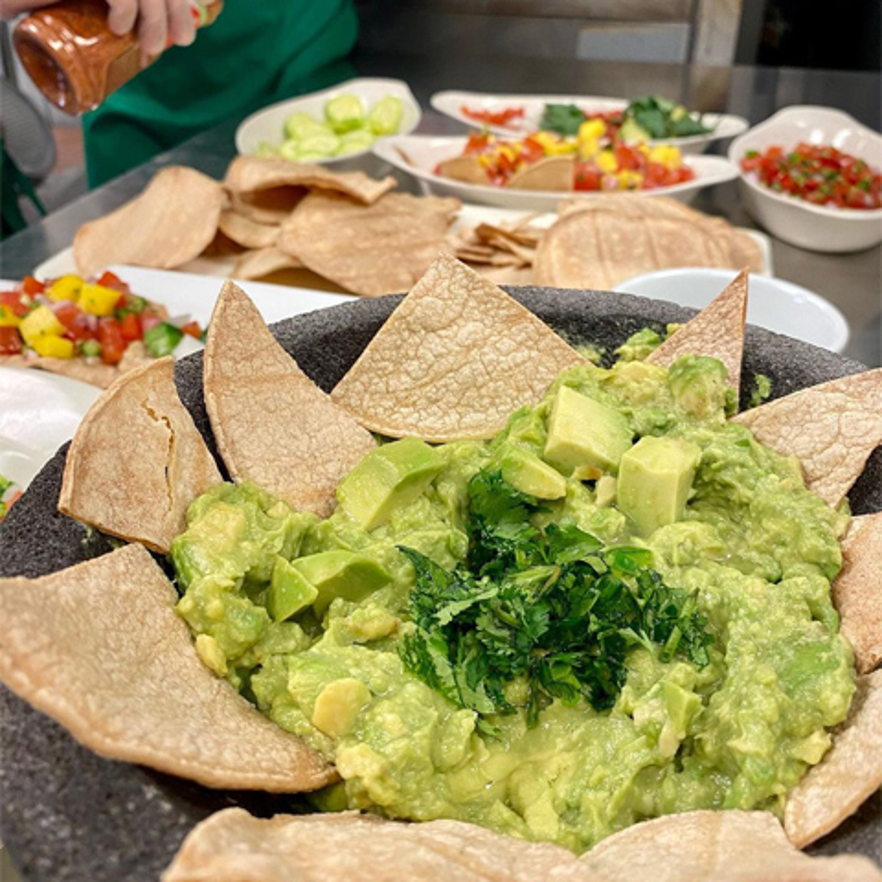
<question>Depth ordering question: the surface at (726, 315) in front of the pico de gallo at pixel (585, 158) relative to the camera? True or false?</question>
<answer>true</answer>
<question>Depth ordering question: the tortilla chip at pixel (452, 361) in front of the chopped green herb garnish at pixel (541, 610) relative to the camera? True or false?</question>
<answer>false</answer>
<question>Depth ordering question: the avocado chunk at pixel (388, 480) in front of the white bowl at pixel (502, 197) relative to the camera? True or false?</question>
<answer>true</answer>
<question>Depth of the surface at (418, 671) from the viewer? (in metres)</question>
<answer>0.424</answer>
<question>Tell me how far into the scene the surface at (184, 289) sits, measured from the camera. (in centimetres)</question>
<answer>76.2</answer>
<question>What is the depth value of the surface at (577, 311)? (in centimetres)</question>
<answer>53.7</answer>
